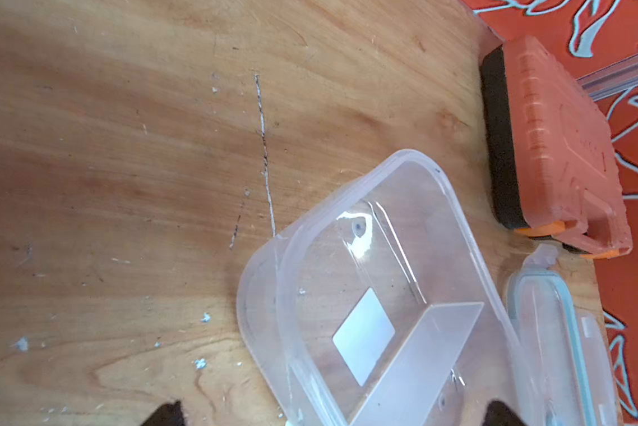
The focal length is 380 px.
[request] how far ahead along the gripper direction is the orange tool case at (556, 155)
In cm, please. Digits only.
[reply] 28.5
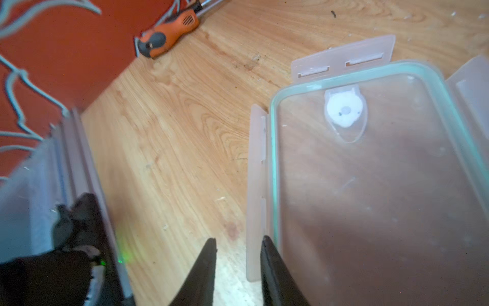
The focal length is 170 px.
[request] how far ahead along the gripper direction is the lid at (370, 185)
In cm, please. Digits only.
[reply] 4.8
